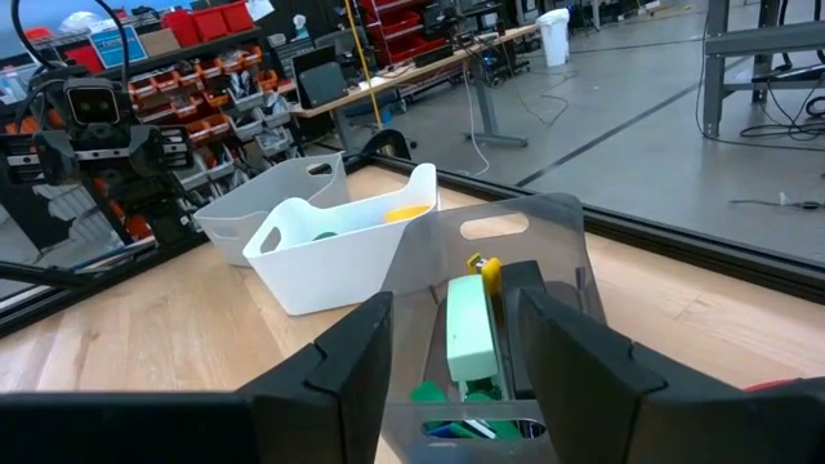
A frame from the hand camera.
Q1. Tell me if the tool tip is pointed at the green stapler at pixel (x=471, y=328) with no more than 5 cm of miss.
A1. No.

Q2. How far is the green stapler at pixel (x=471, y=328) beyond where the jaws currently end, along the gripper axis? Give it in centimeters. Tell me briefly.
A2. The green stapler at pixel (x=471, y=328) is 11.8 cm ahead.

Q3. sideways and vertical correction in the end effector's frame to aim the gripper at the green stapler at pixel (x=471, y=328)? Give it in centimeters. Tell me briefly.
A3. Shift 2.3 cm to the right and 8.5 cm down.

